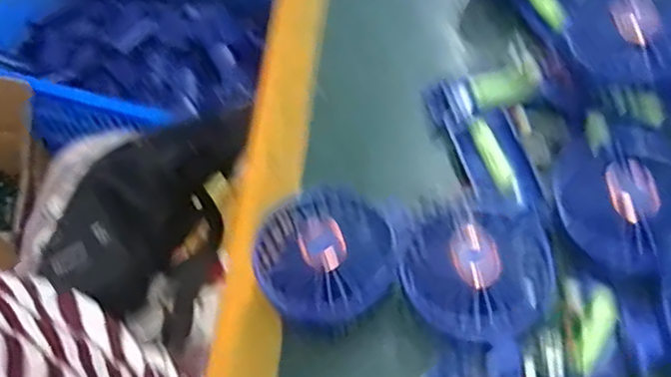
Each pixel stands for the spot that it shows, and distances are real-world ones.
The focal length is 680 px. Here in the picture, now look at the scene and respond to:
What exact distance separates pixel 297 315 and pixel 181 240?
14.57 inches

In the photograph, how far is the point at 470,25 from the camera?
1.953 feet

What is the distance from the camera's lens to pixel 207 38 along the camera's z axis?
1.278 metres

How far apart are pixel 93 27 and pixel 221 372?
2.940 ft

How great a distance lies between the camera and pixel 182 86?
4.197ft

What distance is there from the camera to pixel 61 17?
130.9 centimetres

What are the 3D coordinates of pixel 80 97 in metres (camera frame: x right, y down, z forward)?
(-0.399, -0.143, 1.064)

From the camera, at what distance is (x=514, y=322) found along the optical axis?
379 mm

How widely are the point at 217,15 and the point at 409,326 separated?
3.338ft

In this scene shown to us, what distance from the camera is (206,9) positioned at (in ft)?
4.259

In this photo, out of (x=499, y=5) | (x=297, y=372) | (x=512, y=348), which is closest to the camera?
(x=512, y=348)

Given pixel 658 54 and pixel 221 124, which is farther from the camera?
pixel 221 124

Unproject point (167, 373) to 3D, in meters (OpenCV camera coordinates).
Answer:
(-0.078, 0.086, 0.316)

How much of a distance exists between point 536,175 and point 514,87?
6.9 cm

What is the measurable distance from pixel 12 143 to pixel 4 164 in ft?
0.158

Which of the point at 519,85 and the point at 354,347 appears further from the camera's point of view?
the point at 519,85

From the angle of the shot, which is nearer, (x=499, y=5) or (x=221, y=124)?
(x=499, y=5)

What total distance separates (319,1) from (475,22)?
0.453ft

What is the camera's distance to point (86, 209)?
693 mm

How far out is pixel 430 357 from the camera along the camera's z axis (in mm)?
398

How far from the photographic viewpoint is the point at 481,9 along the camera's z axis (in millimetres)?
583

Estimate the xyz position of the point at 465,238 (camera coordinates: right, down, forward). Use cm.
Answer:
(7.7, 3.0, 40.0)

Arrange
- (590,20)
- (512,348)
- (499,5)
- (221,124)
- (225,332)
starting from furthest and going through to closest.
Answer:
(221,124) > (225,332) > (499,5) > (590,20) > (512,348)
